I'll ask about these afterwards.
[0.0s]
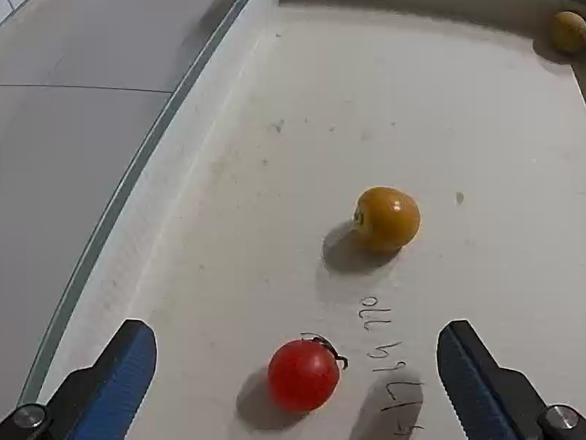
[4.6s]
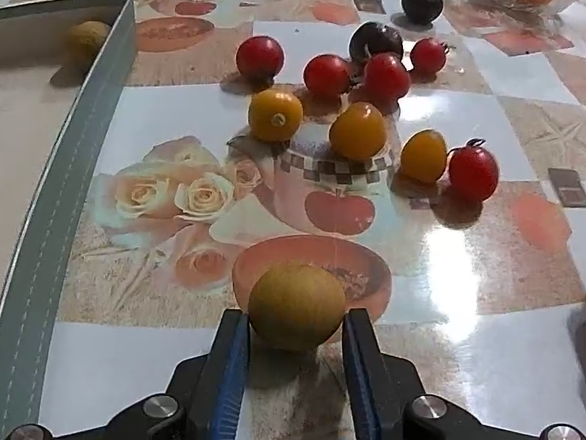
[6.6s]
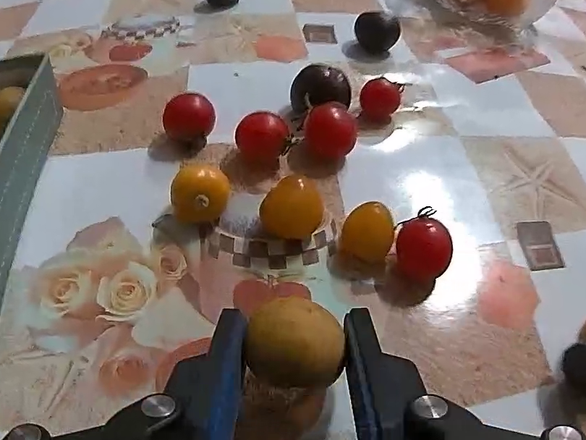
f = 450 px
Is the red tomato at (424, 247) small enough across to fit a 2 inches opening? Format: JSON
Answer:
{"estimate": true}
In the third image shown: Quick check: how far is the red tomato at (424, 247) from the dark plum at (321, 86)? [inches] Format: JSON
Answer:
{"estimate_in": 3.4}
